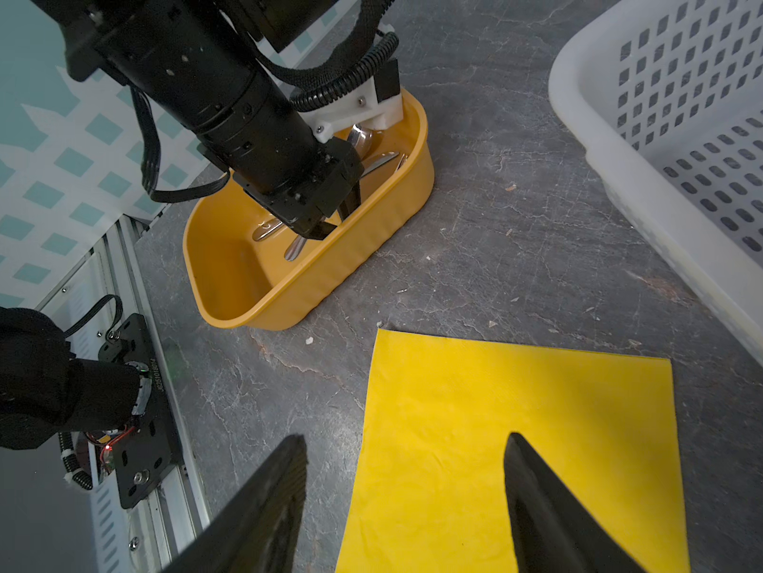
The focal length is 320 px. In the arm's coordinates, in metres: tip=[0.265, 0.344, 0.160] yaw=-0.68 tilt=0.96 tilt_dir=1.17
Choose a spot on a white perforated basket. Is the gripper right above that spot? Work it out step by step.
White perforated basket: at (712, 100)
Going straight down, the gripper lands at: (478, 444)
Gap right in the picture ≈ 0.182 m
Gap up in the picture ≈ 0.195 m
Picture right, in the arm's axes = (cos(yaw), sin(yaw)) = (cos(-0.68), sin(-0.68)) = (0.778, -0.629)
Picture up, in the arm's axes = (-sin(yaw), cos(yaw)) = (0.629, 0.778)
Move = gap right × picture right + gap up × picture up = 0.182 × (0.778, -0.629) + 0.195 × (0.629, 0.778) = (0.264, 0.037) m
Target = tip + move = (0.265, 0.344) + (0.264, 0.037) = (0.529, 0.381) m
Distance to move = √(0.264² + 0.037²) = 0.267 m
Lined up (within 0.02 m)? 0.267 ≥ 0.02, so no
